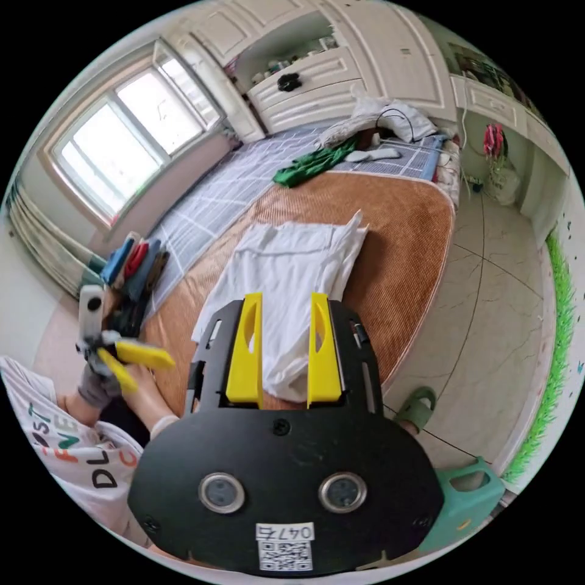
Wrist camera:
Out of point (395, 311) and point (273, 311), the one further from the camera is point (273, 311).
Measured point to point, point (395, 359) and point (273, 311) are 27.2 centimetres apart.
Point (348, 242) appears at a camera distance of 39.2 centimetres.
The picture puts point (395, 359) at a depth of 26.7 centimetres.
